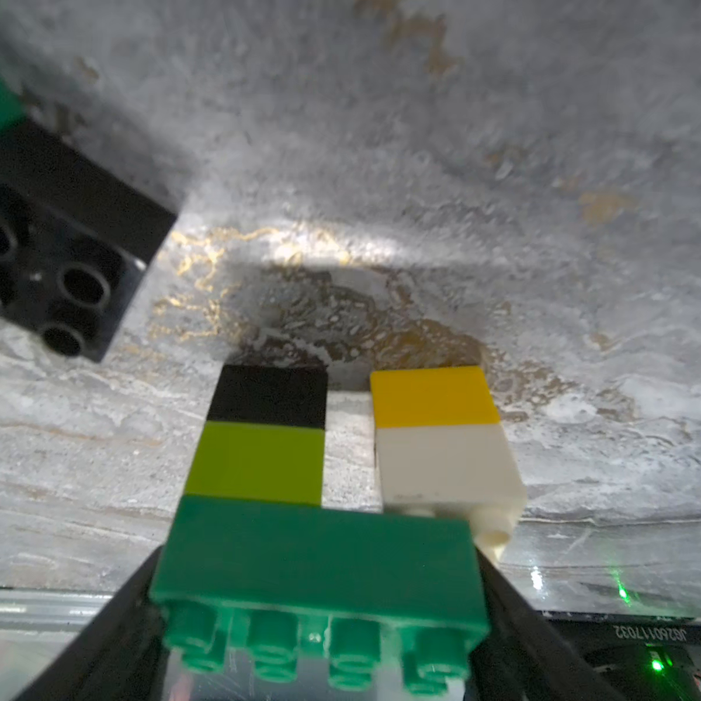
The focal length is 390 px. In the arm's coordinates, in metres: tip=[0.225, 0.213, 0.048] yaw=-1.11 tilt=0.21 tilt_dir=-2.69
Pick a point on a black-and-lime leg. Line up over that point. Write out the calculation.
Black-and-lime leg: pixel (260, 436)
Spot straight below the gripper: (321, 566)
Gap right in the image ≈ -0.015 m
Gap up in the image ≈ 0.022 m
Image right, in the arm's axes = (cos(yaw), sin(yaw)) = (cos(-1.11), sin(-1.11)) = (0.445, -0.896)
Image up, in the arm's axes = (-sin(yaw), cos(yaw)) = (0.896, 0.445)
Move = gap right * image right + gap up * image up = -0.015 * (0.445, -0.896) + 0.022 * (0.896, 0.445) = (0.013, 0.023) m
Goal = tip + move = (0.225, 0.213) + (0.013, 0.023) = (0.238, 0.236) m
Length of the move = sqrt(0.013^2 + 0.023^2) = 0.026 m
Lined up before moving (within 0.02 m)? 0.026 >= 0.02, so no
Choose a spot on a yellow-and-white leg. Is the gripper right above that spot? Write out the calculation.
Yellow-and-white leg: pixel (441, 436)
Spot straight below the gripper: (321, 566)
Gap right in the image ≈ 0.029 m
Gap up in the image ≈ 0.021 m
Image right, in the arm's axes = (cos(yaw), sin(yaw)) = (cos(-1.11), sin(-1.11)) = (0.445, -0.896)
Image up, in the arm's axes = (-sin(yaw), cos(yaw)) = (0.896, 0.445)
Move = gap right * image right + gap up * image up = 0.029 * (0.445, -0.896) + 0.021 * (0.896, 0.445) = (0.032, -0.017) m
Goal = tip + move = (0.225, 0.213) + (0.032, -0.017) = (0.257, 0.196) m
Length of the move = sqrt(0.032^2 + (-0.017)^2) = 0.036 m
Lined up (within 0.02 m)? 0.036 >= 0.02, so no
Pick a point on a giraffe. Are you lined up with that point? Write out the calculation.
Giraffe: pixel (307, 547)
Spot straight below the gripper: (321, 566)
Gap right in the image ≈ -0.003 m
Gap up in the image ≈ 0.021 m
Image right, in the arm's axes = (cos(yaw), sin(yaw)) = (cos(-1.11), sin(-1.11)) = (0.445, -0.896)
Image up, in the arm's axes = (-sin(yaw), cos(yaw)) = (0.896, 0.445)
Move = gap right * image right + gap up * image up = -0.003 * (0.445, -0.896) + 0.021 * (0.896, 0.445) = (0.017, 0.012) m
Goal = tip + move = (0.225, 0.213) + (0.017, 0.012) = (0.242, 0.225) m
Length of the move = sqrt(0.017^2 + 0.012^2) = 0.021 m
Lined up (within 0.02 m)? 0.021 >= 0.02, so no
